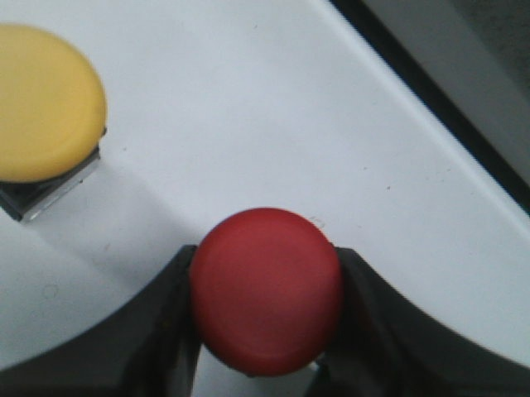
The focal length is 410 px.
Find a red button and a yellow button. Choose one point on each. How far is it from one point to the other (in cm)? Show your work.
Red button: at (266, 279), depth ≈ 10.1 cm
Yellow button: at (52, 95), depth ≈ 10.1 cm
Offset in the image plane ≈ 7.0 cm
Depth offset = 10.1 - 10.1 = 0.0 cm
Distance = √(offset in the image plane² + depth offset²) = √(7.0² + 0.0²) = 7.0 cm
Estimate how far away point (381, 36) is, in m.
0.260
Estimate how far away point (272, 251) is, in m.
0.104
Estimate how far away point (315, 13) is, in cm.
24.7
